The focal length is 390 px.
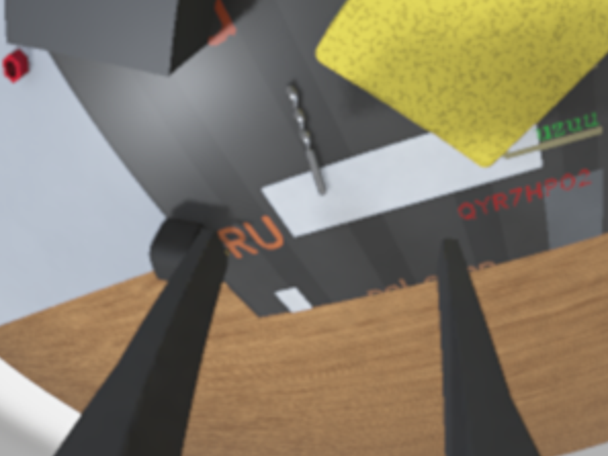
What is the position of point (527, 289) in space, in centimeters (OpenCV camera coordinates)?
(75.4, 22.2, 118.0)

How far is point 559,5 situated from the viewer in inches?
3.24

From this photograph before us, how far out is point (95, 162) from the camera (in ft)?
0.693

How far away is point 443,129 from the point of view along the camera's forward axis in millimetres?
119

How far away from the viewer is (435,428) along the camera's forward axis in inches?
87.60

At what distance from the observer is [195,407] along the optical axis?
8.135 ft

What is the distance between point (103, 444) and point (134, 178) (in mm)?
167

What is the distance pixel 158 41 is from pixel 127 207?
138 mm

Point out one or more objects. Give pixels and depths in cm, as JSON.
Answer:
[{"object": "plug", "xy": [172, 244], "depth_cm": 20.6}, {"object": "nut", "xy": [21, 62], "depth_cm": 16.4}]

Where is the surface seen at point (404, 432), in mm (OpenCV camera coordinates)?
(607, 1375, 2316)

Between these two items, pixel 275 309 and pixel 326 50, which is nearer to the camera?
pixel 326 50

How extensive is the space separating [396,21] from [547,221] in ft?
0.492

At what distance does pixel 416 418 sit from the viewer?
6.891 feet

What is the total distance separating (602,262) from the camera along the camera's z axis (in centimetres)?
104.3

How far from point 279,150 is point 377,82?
0.260 ft

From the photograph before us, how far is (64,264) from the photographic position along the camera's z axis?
294 millimetres
